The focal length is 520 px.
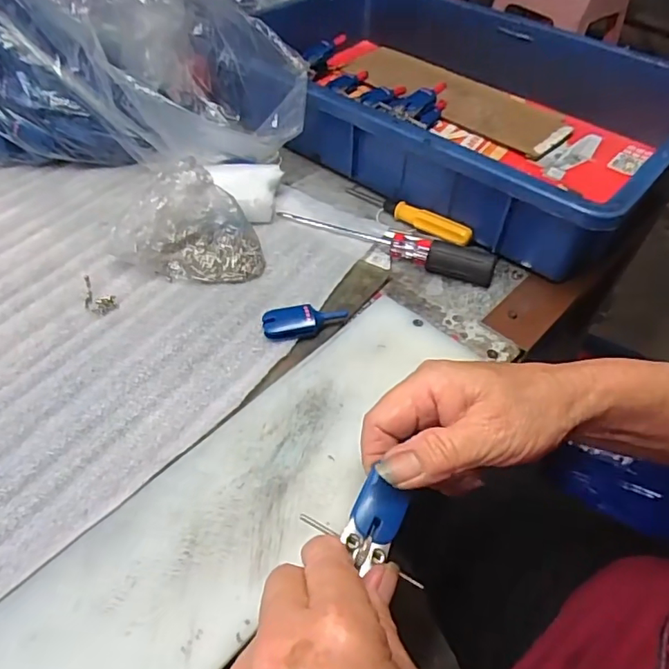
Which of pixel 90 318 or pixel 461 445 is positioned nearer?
pixel 461 445

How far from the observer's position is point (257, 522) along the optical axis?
0.263 meters

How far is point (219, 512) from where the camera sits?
0.870ft

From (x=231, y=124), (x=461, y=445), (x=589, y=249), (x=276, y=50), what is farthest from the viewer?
(x=231, y=124)

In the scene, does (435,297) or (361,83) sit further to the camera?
(361,83)

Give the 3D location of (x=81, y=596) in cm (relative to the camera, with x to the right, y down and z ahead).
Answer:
(-11.6, 12.1, 23.5)

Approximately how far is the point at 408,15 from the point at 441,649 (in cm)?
65.8

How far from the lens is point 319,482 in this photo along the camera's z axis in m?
0.280

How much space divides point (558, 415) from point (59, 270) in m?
0.350

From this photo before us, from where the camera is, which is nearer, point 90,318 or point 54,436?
point 54,436

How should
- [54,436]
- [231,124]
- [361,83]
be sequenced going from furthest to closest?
[361,83]
[231,124]
[54,436]

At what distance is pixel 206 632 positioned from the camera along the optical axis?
228mm

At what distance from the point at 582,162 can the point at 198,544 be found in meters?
0.492

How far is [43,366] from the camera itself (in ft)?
1.078

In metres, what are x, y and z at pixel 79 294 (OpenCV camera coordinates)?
(-0.182, -0.028, 0.371)

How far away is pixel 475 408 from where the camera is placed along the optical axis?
23.2 centimetres

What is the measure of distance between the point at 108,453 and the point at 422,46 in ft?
1.974

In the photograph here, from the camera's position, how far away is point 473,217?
41.7cm

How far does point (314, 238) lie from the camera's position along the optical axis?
423mm

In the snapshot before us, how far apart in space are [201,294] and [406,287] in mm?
153

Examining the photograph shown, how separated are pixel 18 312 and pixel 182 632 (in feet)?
0.808

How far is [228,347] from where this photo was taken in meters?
0.347

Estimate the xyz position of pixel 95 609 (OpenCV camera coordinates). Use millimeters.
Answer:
(-108, 125, 231)
